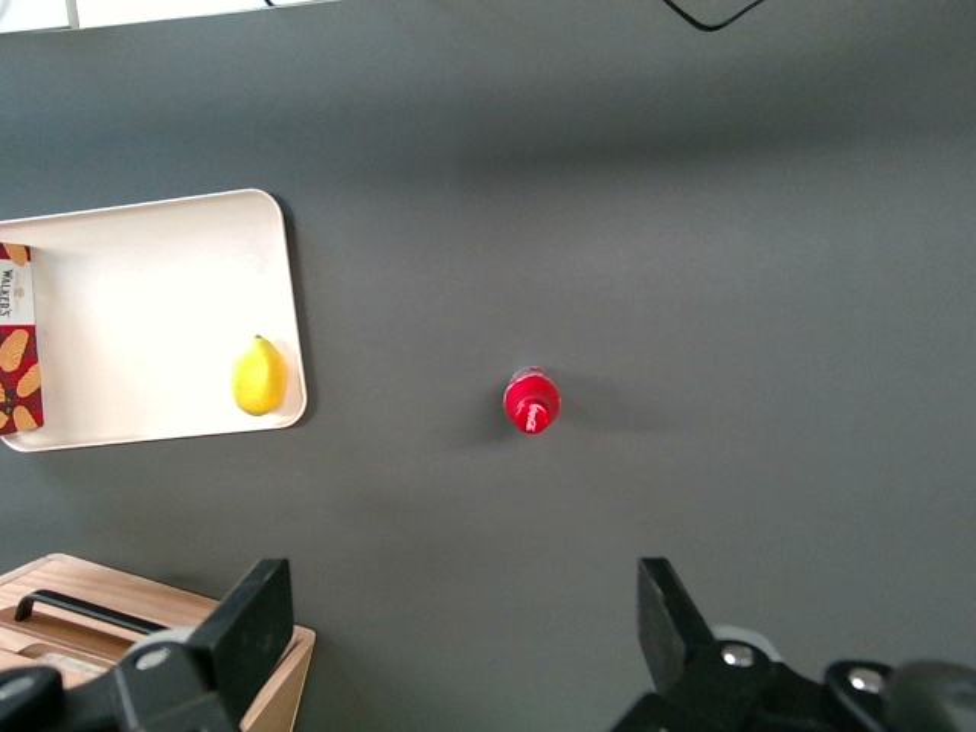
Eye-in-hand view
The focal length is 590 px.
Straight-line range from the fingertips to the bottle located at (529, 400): 34.3 cm.
